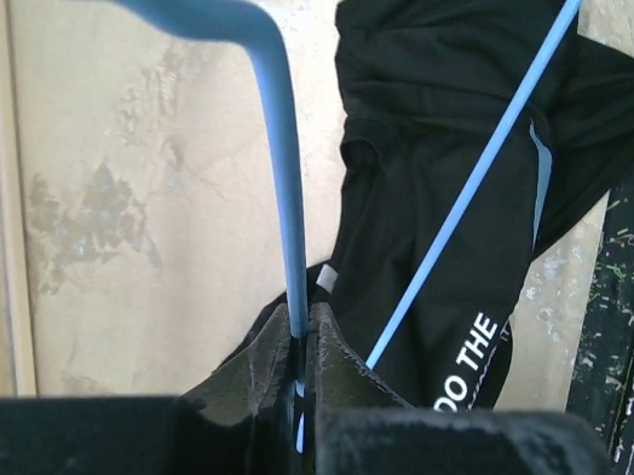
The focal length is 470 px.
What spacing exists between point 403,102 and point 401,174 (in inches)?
1.96

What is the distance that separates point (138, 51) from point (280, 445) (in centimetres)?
43.6

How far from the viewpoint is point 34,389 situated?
1.712ft

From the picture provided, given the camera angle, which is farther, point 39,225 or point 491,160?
point 39,225

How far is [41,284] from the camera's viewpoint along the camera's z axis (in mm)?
505

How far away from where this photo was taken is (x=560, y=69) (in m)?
0.295

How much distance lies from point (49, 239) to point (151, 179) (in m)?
0.146

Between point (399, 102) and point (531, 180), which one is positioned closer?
point (531, 180)

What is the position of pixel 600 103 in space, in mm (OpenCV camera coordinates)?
(186, -88, 299)

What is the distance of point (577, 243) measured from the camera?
333 mm

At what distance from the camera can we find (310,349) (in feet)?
0.342

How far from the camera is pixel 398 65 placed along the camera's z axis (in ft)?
1.049

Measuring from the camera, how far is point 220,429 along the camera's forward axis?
1.67 inches

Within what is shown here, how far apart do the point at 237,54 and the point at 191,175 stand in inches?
4.46

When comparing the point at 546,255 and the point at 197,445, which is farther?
the point at 546,255

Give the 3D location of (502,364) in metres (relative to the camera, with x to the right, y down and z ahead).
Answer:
(0.124, 0.085, 0.311)

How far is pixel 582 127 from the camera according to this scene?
30.3 centimetres

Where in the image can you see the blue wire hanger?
(284, 181)
